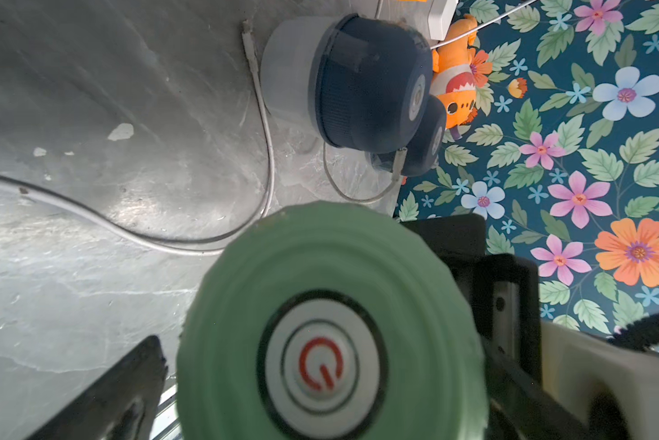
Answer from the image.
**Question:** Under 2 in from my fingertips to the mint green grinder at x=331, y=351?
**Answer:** Yes

